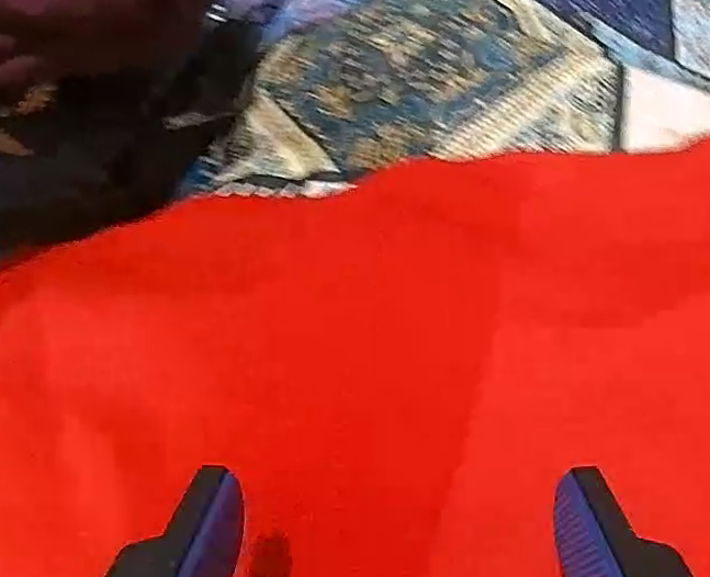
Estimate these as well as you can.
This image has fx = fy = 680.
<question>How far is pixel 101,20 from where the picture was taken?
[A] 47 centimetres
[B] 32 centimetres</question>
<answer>B</answer>
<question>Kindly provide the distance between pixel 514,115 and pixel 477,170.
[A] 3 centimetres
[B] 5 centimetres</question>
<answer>B</answer>
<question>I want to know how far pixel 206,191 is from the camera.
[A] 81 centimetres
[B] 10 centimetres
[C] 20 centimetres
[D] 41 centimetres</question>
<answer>D</answer>
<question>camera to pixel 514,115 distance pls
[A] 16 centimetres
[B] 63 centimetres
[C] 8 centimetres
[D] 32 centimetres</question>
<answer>D</answer>
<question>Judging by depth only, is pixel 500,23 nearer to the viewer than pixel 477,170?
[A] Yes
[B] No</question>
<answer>B</answer>
